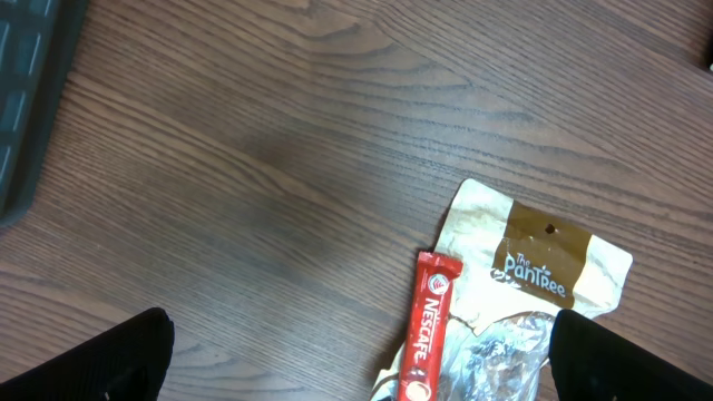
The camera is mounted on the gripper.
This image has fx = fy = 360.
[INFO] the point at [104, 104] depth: 26.5 centimeters
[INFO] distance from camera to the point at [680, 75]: 27.4 centimeters
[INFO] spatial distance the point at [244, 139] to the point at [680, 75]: 33.5 centimeters
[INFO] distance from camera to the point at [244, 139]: 27.2 centimeters
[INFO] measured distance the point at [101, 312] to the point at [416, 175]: 27.7 centimeters
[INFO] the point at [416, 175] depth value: 28.1 centimeters
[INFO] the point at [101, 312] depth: 29.1 centimeters
